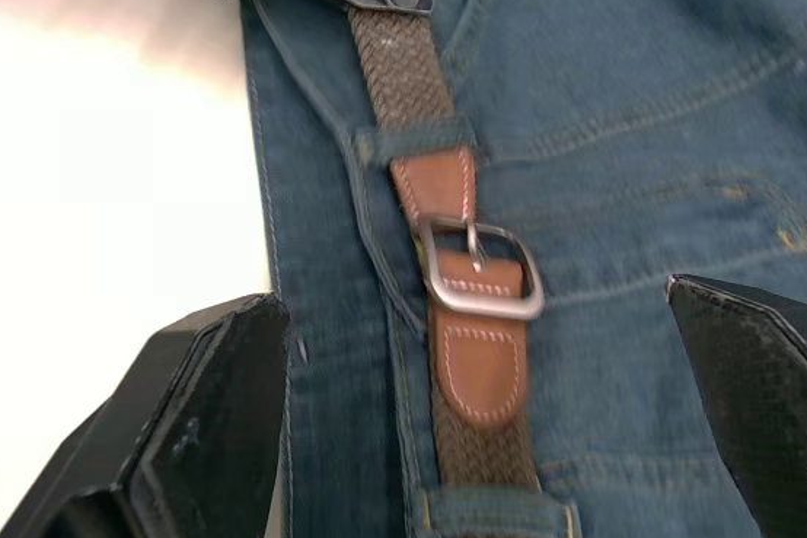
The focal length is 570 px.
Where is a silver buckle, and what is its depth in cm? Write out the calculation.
Position in the image: (485, 305)
Endpoints: (424, 261), (538, 275)
Apparent size = √((538 − 424)² + (275 − 261)²) = 115 px
Physical size ≈ 3.5 cm
Distance from the camera = focal length × physical size / apparent size = 570 × 3.5 / 115 = 17.3 cm
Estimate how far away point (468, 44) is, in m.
0.228
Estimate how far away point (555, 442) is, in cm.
16.2
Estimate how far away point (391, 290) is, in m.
0.173
